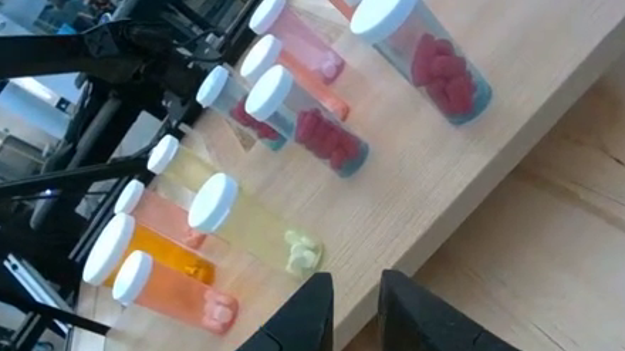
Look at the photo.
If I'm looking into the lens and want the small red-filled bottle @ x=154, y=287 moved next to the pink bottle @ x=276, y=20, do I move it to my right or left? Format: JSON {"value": "left"}
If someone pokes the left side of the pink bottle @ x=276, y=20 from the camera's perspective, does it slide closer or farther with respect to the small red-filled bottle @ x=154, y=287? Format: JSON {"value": "farther"}
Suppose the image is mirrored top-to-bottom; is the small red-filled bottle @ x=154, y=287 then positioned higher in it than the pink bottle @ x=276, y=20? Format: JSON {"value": "yes"}
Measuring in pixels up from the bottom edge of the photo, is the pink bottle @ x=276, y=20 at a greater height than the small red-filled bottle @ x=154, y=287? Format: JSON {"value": "yes"}
